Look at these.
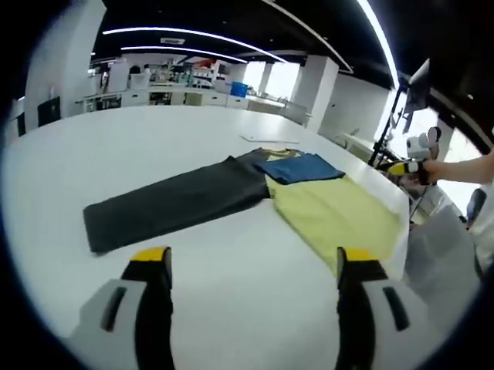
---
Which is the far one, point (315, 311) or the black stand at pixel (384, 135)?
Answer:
the black stand at pixel (384, 135)
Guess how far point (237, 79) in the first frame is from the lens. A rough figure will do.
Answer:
6228 millimeters
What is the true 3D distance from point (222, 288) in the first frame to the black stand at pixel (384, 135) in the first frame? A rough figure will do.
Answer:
1272 millimeters
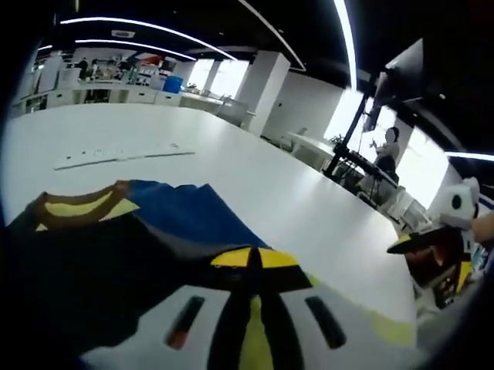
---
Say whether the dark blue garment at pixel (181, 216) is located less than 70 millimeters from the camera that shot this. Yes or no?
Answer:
no
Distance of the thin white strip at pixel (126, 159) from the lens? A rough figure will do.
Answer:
207 millimeters
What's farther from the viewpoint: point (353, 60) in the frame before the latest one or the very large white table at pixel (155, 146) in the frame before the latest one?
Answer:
point (353, 60) in the frame before the latest one
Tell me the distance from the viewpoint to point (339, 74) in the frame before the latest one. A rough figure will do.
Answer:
4067 millimeters
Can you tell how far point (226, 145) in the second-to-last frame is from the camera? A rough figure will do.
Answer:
445 millimeters
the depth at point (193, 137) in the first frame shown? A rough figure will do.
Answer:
443 millimeters
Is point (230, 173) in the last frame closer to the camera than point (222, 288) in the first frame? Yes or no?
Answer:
no
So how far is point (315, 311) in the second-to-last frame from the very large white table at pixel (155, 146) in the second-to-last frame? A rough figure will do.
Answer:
445 millimeters
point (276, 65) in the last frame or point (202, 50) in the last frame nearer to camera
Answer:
point (276, 65) in the last frame
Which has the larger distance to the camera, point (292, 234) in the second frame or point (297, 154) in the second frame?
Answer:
point (297, 154) in the second frame
